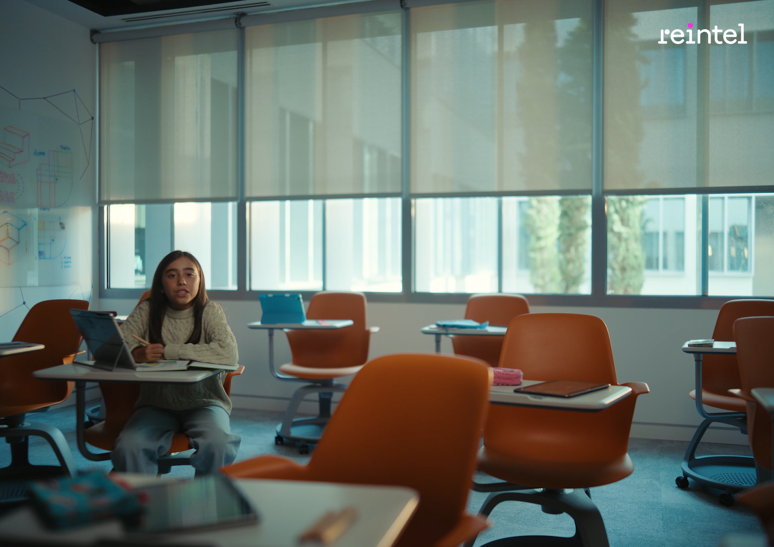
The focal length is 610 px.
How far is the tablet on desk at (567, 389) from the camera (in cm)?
207.8
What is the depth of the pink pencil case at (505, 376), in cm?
221.3
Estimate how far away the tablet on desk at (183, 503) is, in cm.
105.1
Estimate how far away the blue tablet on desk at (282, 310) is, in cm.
428.1
